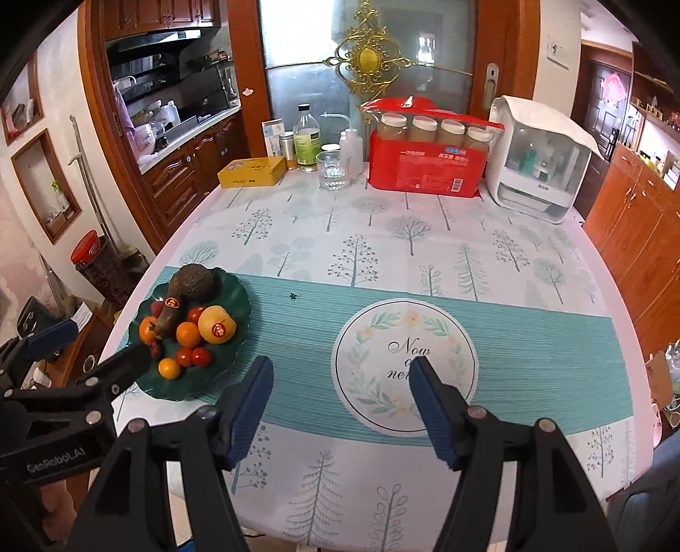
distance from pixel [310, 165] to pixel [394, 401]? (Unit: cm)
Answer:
approx 64.0cm
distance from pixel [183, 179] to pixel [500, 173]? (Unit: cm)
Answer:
approx 166.3cm
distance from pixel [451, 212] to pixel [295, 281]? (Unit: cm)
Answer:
approx 39.0cm
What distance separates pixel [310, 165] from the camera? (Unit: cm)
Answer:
Roughly 67.4cm.
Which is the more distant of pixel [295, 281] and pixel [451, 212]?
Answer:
That's pixel [451, 212].
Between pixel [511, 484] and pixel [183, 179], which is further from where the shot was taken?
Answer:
I think pixel [183, 179].
